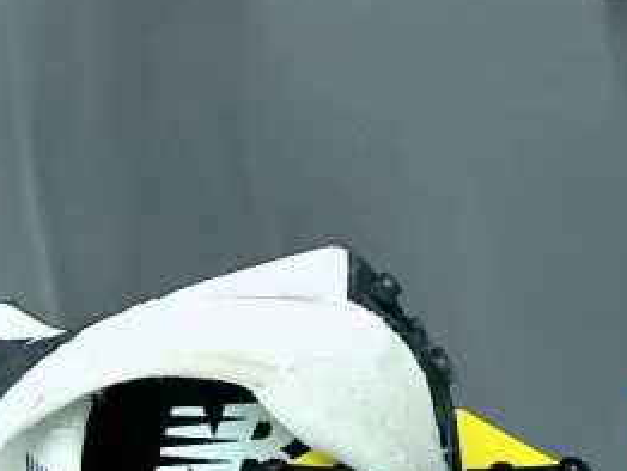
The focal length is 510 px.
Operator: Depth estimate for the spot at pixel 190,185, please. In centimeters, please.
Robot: Around 40.9 cm.
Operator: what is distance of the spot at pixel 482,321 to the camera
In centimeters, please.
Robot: Around 39.4 cm.
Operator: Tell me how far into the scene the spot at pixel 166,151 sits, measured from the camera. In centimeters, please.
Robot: Around 40.8 cm.
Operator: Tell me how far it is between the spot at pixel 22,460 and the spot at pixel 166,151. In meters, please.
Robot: Around 0.328 m.
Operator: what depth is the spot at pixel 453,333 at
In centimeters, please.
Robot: Around 39.8 cm.
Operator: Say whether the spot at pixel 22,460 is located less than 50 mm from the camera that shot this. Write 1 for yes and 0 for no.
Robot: 0
